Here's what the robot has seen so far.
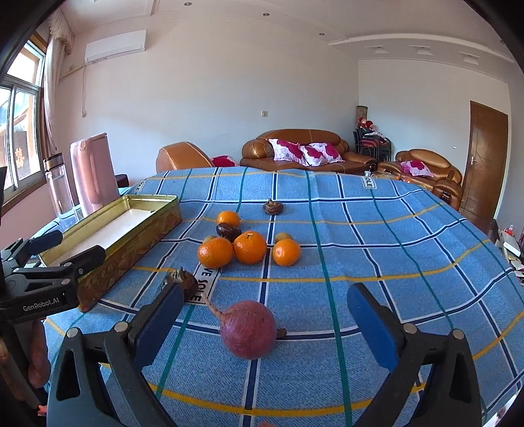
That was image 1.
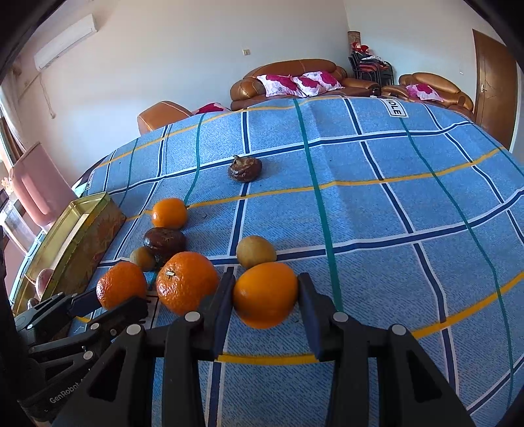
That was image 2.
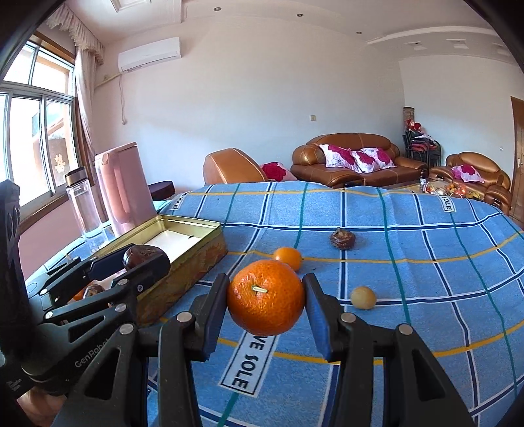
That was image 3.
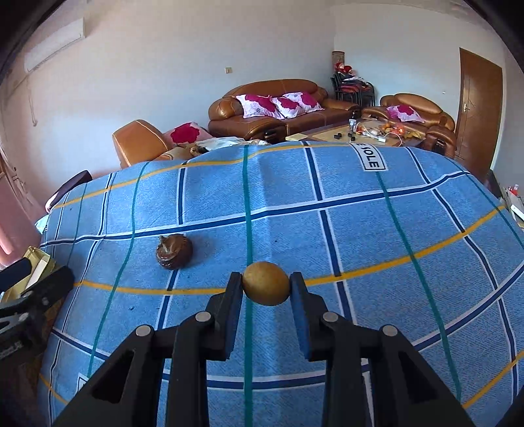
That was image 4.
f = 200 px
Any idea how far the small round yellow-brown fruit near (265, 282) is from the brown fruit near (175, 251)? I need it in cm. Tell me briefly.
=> About 11.8 cm apart.
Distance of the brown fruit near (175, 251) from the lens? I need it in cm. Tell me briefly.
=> 18.3 cm.
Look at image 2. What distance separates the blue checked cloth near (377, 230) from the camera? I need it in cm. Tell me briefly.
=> About 15.0 cm.
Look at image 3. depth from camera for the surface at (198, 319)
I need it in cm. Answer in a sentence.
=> That's 7.5 cm.
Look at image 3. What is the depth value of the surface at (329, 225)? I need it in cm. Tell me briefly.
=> Looks like 34.2 cm.
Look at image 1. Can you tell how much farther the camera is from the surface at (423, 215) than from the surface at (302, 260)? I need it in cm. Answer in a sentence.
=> The surface at (423, 215) is farther by 4.5 cm.
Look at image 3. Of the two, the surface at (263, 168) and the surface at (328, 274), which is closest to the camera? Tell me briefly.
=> the surface at (328, 274)
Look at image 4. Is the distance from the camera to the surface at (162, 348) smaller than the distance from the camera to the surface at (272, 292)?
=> Yes.
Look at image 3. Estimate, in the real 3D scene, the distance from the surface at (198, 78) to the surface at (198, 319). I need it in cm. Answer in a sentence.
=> The distance is about 269.8 cm.
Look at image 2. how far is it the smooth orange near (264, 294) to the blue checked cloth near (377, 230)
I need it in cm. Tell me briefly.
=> 11.2 cm
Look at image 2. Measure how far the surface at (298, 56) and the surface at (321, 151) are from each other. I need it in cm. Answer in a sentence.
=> I get 324.4 cm.
